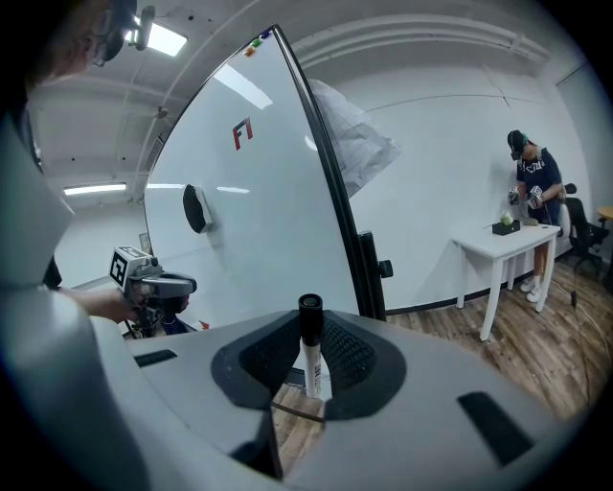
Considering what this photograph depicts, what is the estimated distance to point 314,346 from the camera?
0.105 metres

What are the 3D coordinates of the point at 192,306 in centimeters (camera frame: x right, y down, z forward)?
(-51.3, 28.2, 50.2)

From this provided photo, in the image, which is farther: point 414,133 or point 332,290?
point 414,133

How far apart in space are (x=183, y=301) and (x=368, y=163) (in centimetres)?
42.1

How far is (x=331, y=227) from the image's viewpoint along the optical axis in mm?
207

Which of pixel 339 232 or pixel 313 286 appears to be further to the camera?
pixel 313 286

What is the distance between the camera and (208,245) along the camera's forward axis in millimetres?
338

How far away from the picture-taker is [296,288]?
25.4 cm

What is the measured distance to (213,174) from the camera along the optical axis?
0.284 m

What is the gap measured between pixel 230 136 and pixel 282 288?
0.335 meters

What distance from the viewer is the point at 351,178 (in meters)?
0.211

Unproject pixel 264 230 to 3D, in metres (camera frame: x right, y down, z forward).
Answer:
(-0.080, -0.021, 0.255)

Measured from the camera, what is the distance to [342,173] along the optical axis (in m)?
0.213

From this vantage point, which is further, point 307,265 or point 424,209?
point 424,209

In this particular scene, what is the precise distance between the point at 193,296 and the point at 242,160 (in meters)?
0.540

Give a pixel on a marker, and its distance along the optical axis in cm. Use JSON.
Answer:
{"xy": [309, 348], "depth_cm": 10.4}

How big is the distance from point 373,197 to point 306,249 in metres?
1.296

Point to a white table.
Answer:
[502,240]

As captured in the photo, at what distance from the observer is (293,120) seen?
0.192 metres
